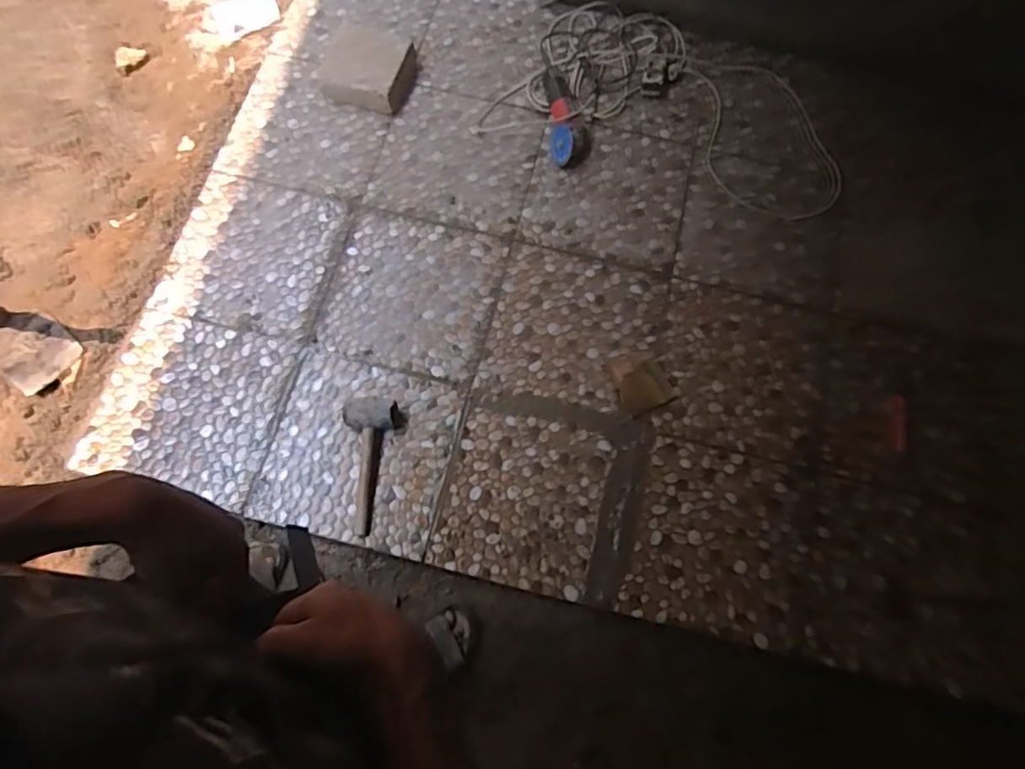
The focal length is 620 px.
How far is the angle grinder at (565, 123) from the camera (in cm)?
160.2
